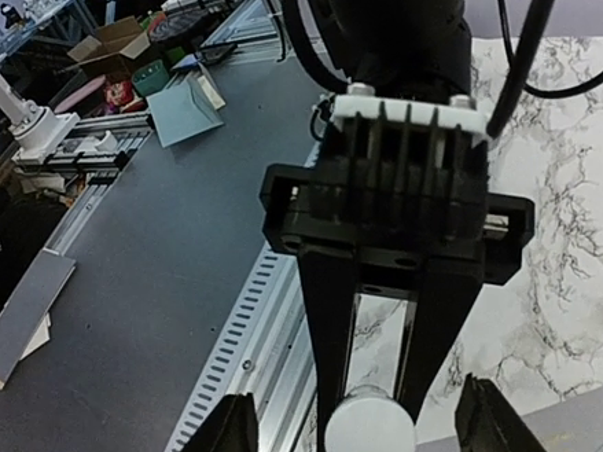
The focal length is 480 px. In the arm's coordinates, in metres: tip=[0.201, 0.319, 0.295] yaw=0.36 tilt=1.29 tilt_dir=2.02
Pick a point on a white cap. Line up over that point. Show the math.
White cap: pixel (371, 432)
Where the gripper would land: (349, 420)
Offset right in the picture ≈ 0.005 m
Offset up in the picture ≈ -0.002 m
Picture right, in the arm's axes = (cos(yaw), sin(yaw)) = (cos(0.36), sin(0.36)) = (0.936, 0.352)
Picture up, in the arm's axes = (-sin(yaw), cos(yaw)) = (-0.352, 0.936)
Move = offset right × picture right + offset up × picture up = 0.005 × (0.936, 0.352) + (-0.002) × (-0.352, 0.936) = (0.005, 0.000) m
Target = tip + move = (0.201, 0.319) + (0.005, 0.000) = (0.206, 0.319) m
Distance to move = √(0.005² + 0.000²) = 0.005 m
Lined up before the move (within 0.02 m)? 0.005 < 0.02, so yes
